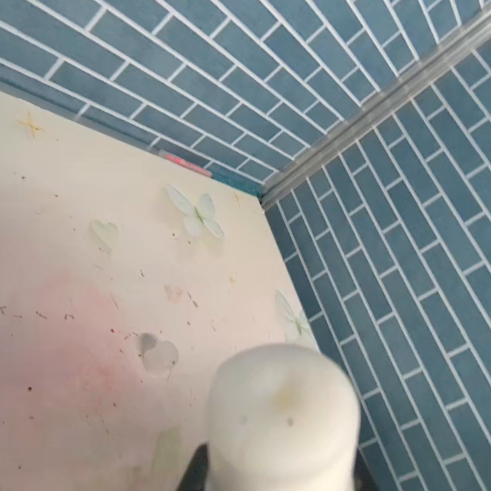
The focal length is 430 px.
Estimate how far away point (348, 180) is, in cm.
82.9
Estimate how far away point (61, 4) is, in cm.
45.6
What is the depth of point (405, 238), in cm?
74.8
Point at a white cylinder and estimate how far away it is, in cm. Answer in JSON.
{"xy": [283, 399], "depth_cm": 6.4}
